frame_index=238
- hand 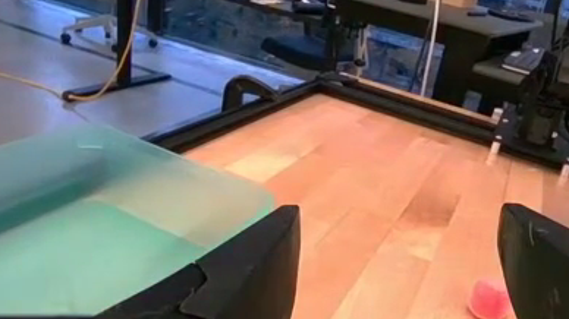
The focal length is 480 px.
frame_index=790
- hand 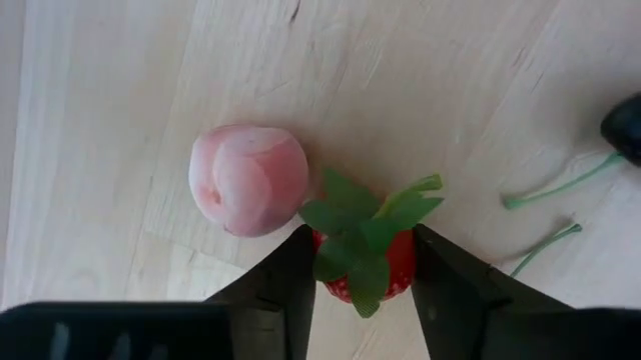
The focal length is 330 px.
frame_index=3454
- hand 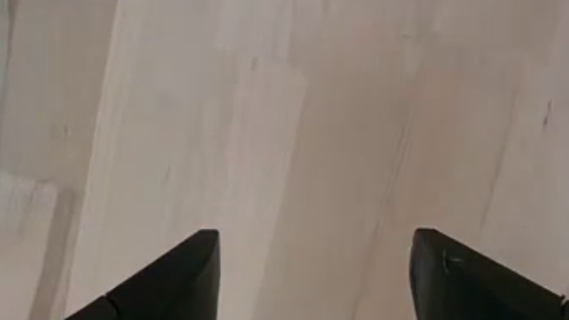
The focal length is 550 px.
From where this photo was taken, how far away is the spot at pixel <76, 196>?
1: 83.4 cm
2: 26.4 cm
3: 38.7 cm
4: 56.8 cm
2
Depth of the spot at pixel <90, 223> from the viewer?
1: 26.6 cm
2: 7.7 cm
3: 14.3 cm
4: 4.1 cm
1
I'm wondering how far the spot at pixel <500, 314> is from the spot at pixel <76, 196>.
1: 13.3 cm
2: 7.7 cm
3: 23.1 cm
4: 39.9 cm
3
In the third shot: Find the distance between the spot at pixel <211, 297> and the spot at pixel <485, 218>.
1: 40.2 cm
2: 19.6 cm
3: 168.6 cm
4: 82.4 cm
2
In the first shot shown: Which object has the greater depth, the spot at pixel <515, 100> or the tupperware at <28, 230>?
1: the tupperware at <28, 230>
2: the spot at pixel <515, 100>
2
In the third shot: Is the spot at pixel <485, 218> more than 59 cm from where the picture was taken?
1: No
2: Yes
1
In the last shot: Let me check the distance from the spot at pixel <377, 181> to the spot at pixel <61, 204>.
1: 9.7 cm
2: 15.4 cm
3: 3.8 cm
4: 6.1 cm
2
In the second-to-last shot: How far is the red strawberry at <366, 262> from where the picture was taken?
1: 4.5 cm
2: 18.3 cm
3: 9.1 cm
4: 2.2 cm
3
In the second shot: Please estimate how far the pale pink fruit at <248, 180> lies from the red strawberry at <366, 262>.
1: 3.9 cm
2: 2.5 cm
1
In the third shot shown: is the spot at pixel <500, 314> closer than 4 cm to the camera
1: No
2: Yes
1
